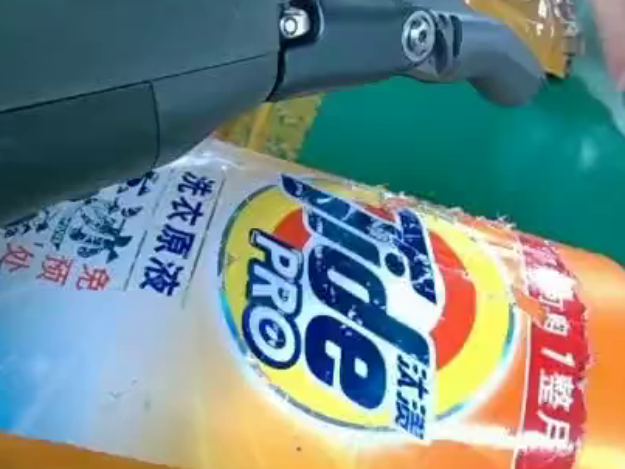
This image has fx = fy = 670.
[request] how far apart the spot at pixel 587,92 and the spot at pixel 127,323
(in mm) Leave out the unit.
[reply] 262
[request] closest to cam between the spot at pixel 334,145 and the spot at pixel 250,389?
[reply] spot at pixel 250,389
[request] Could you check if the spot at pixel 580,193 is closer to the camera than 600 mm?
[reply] Yes.
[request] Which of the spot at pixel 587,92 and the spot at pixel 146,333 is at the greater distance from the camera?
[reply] spot at pixel 587,92
